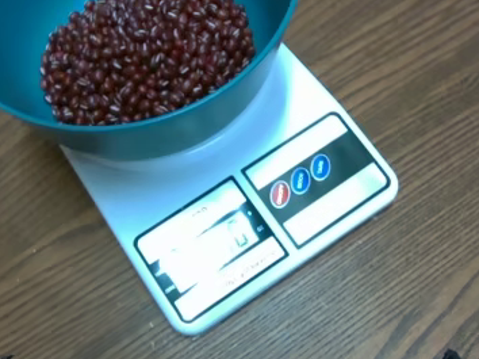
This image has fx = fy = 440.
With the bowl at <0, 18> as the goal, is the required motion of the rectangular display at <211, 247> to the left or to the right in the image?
Left
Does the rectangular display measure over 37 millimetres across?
Yes
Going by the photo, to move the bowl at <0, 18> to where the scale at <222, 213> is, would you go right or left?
Right
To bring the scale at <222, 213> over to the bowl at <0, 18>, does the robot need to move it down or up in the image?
Up
